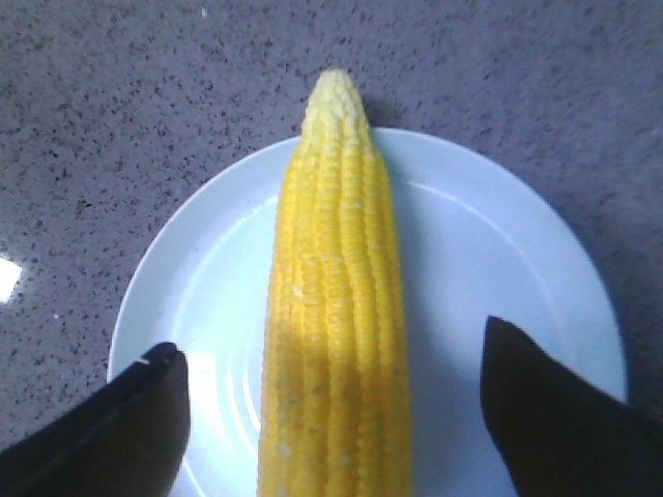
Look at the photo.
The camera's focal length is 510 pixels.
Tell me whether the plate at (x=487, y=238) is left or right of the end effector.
right

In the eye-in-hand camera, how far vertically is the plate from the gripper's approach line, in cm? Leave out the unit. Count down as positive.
-0.1

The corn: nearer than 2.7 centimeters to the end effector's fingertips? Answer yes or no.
no

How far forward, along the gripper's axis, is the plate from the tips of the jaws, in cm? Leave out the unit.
8.6

